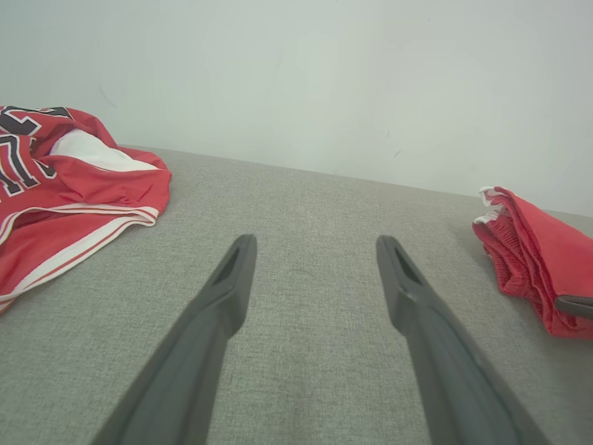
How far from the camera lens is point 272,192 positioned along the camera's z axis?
35.9cm

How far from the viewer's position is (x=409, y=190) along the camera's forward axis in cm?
44.9

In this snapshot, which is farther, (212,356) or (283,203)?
(283,203)

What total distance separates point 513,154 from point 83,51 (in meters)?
0.863

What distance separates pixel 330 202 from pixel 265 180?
0.301 feet

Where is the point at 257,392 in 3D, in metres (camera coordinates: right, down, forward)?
(-0.023, 0.100, 0.171)

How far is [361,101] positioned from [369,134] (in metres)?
0.066

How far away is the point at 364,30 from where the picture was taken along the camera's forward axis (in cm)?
51.6

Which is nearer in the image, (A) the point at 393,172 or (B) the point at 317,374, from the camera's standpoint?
(B) the point at 317,374

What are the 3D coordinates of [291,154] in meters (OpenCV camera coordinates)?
(-0.011, -0.140, 0.627)

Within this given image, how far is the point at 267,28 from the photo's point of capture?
1.689ft

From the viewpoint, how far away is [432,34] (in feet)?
1.699

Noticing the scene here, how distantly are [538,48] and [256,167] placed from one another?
562 millimetres

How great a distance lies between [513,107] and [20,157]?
0.763 metres

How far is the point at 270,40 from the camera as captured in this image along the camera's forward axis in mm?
524

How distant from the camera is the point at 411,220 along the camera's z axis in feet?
1.148

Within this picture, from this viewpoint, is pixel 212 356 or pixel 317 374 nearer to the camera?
pixel 212 356

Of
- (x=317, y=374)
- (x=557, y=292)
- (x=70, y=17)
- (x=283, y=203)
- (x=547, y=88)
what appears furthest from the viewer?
(x=547, y=88)

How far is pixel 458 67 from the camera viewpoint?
54.4cm

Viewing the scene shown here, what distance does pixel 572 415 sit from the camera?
7.22 inches

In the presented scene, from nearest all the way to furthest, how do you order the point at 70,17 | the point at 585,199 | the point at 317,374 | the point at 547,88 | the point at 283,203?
1. the point at 317,374
2. the point at 283,203
3. the point at 70,17
4. the point at 547,88
5. the point at 585,199

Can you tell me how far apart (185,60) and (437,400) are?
62.1 cm

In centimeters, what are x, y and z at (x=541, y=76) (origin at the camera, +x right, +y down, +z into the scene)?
(46.6, -28.0, 54.7)
